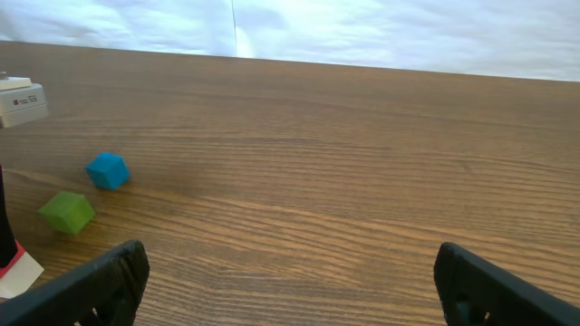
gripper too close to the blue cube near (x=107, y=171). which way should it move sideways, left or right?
right
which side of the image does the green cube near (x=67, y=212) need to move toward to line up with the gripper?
right
